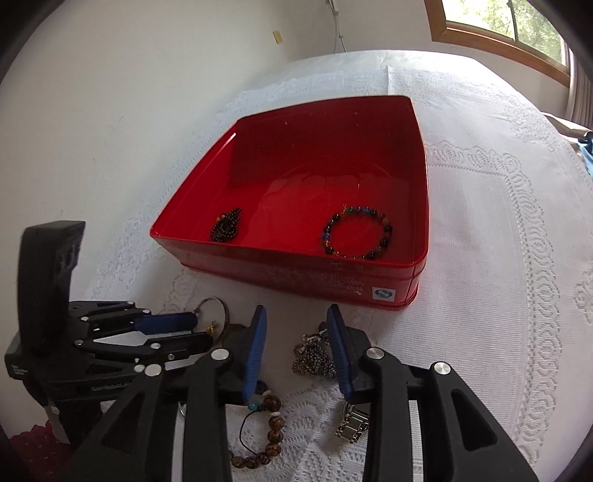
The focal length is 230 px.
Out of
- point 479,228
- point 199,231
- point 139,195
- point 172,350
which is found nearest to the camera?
point 172,350

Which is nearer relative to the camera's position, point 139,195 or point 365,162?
point 365,162

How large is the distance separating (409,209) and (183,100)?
2.482 ft

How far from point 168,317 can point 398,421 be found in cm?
19.3

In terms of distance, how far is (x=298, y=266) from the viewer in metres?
0.140

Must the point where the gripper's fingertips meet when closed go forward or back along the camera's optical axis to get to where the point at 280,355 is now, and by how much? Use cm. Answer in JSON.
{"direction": "forward", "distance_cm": 3.6}

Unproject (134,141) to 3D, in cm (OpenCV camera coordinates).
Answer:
(-44.6, -31.0, 45.3)

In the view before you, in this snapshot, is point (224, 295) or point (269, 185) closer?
point (224, 295)

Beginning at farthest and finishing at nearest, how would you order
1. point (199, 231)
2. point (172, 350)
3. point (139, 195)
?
point (139, 195), point (199, 231), point (172, 350)

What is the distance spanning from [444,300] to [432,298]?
0.011 metres

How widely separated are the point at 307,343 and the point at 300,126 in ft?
0.914

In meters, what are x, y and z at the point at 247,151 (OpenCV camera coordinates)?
(-0.077, -0.162, 0.331)

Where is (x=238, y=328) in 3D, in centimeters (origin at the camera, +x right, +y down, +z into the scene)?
(-5.0, 6.5, 18.6)

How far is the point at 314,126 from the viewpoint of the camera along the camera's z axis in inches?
11.11

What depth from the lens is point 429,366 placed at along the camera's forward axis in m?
0.123

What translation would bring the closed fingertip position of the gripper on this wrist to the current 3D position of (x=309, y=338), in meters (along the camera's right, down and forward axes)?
(0.009, 0.028, 0.034)

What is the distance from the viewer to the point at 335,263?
12.1 centimetres

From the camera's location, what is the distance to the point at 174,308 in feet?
0.747

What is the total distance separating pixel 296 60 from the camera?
1.099 meters

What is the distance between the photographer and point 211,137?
1.620 ft

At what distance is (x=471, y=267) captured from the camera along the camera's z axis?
14.5cm

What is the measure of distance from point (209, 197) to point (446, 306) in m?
0.292

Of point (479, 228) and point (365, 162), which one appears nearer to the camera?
point (479, 228)

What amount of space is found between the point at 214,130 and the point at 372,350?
0.625 m

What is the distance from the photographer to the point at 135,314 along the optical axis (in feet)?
0.523

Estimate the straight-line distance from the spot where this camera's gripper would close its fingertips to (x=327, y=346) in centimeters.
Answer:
4.8

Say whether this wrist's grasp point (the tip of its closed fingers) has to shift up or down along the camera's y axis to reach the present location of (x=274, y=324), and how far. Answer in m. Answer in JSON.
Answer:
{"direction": "down", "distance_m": 0.022}
